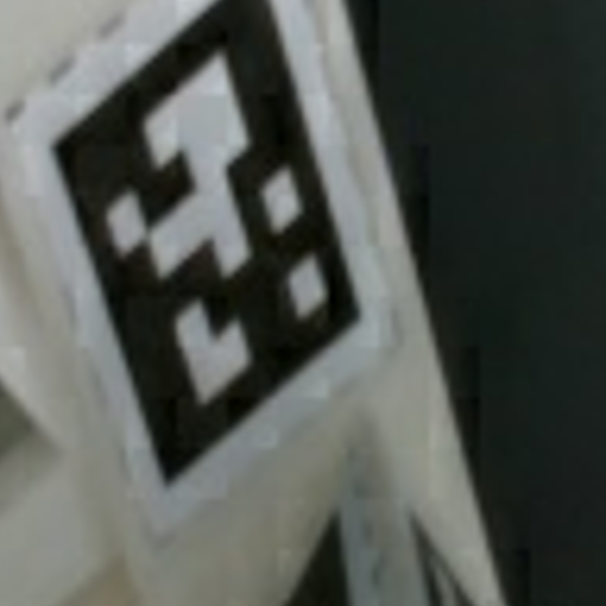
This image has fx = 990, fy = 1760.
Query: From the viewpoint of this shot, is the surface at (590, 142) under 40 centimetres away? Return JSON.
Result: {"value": true}
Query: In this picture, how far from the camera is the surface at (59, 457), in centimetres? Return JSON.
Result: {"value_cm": 13.7}
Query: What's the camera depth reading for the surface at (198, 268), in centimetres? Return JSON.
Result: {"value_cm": 11.6}
